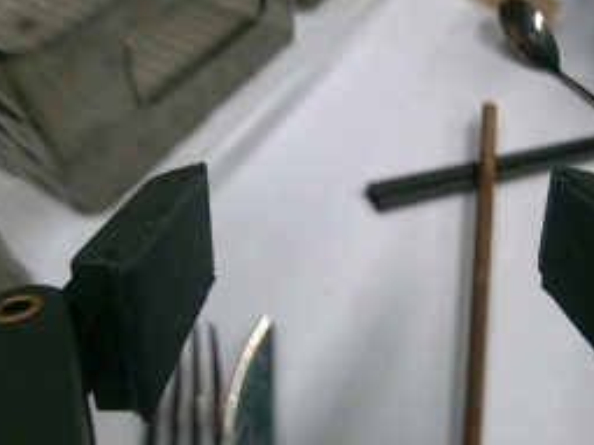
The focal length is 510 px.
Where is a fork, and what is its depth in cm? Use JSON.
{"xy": [217, 390], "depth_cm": 15.5}
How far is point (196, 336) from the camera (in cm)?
16.7
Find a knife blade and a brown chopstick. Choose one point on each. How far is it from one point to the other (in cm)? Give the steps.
Knife blade: pixel (252, 385), depth ≈ 15.4 cm
Brown chopstick: pixel (478, 271), depth ≈ 18.5 cm
Gap across the image ≈ 8.3 cm
Depth gap = 18.5 - 15.4 = 3.1 cm
Distance = √(gap across the image² + depth gap²) = √(8.3² + 3.1²) = 8.9 cm
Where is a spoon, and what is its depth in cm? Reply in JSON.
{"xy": [532, 38], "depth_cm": 27.4}
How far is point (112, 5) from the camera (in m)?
0.16
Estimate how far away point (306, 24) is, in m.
0.29
